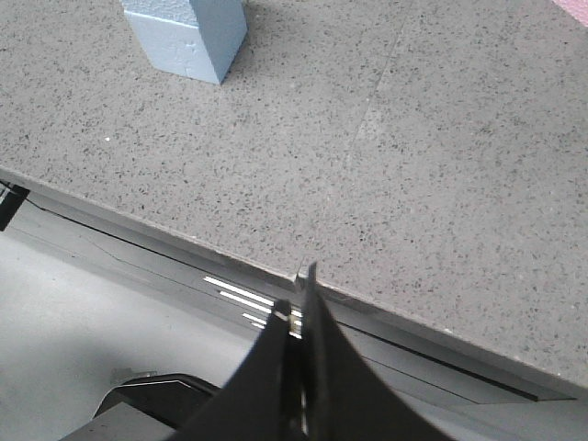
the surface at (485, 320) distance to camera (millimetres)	270
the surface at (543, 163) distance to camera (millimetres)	306
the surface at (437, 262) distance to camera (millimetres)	287
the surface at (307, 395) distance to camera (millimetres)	99
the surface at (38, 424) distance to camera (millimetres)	922
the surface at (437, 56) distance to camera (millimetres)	350
